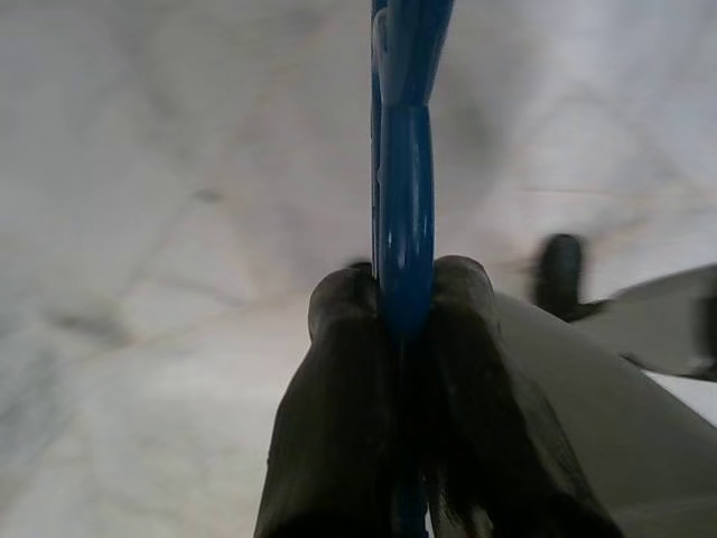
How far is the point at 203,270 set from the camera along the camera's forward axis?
1.927 feet

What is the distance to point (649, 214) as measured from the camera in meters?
0.59

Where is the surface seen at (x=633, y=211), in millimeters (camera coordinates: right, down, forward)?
(366, -80, 592)

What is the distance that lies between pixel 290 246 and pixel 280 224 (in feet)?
0.10

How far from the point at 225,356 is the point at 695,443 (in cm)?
54.5

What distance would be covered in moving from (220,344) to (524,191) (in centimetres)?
45.3

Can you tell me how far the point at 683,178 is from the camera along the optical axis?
0.59 meters

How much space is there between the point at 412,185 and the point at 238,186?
0.53m

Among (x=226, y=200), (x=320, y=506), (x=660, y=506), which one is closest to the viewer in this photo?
(x=320, y=506)

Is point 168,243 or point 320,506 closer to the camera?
point 320,506

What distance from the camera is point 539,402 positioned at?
0.226ft

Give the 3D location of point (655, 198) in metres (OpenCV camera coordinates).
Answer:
(0.396, -0.097, 0.591)

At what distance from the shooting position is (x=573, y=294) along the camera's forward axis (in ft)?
1.96

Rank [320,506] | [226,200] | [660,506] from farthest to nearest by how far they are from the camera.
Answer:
[226,200] > [660,506] > [320,506]

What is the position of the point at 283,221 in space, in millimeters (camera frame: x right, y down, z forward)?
(-97, -65, 578)

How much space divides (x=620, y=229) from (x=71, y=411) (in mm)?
790

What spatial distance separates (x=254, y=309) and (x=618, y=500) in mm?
518

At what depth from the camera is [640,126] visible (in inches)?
22.73

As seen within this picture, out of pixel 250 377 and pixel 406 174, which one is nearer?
pixel 406 174

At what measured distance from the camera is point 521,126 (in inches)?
22.49

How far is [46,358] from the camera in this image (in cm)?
60.7

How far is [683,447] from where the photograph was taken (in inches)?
5.83

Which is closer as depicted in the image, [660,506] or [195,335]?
[660,506]
